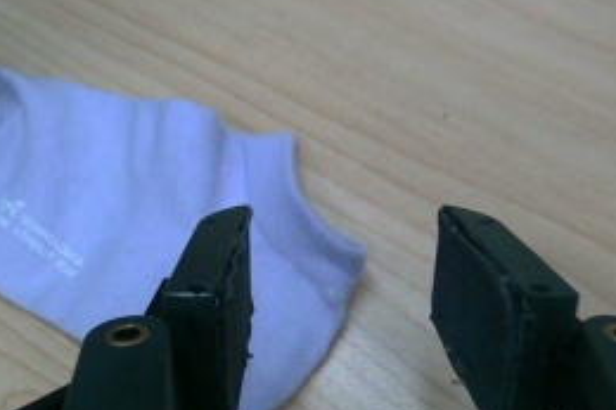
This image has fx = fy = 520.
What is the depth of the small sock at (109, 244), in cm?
16.3
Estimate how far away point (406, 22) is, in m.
0.203
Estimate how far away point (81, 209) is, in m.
0.170
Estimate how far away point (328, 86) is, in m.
0.190
